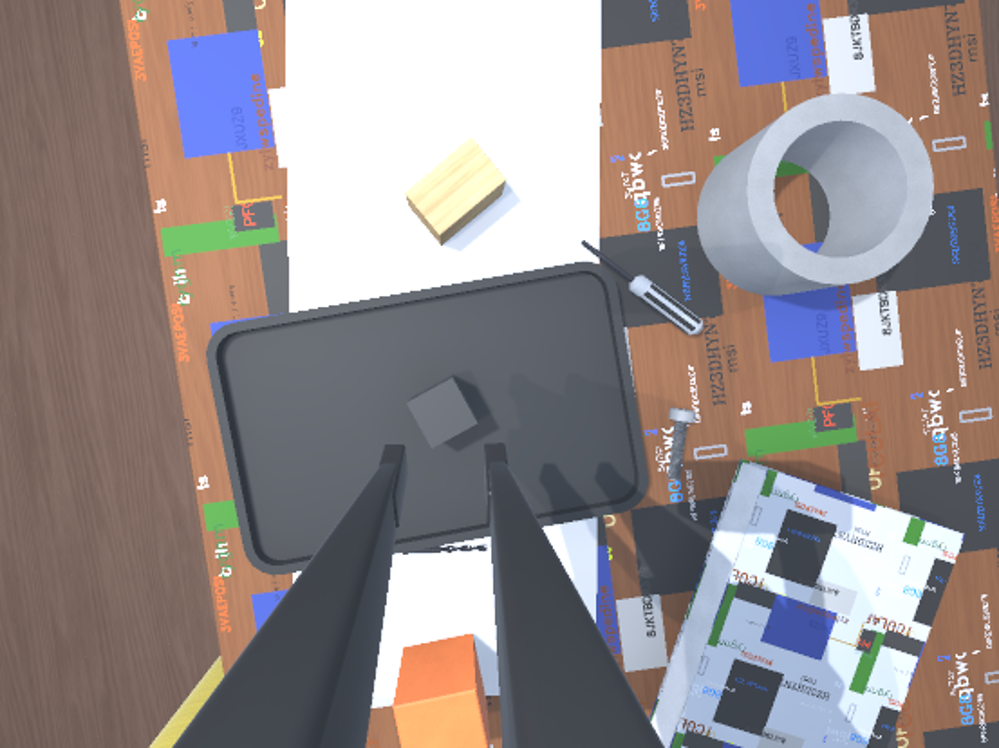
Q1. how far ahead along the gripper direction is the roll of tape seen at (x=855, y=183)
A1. 0.178 meters

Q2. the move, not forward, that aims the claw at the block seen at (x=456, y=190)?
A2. right by 0.001 meters and up by 0.068 meters

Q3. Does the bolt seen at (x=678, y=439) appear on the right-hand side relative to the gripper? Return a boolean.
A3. true

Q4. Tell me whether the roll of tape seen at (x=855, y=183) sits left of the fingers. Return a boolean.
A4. false

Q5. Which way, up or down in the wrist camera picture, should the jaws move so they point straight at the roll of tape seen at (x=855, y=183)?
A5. up

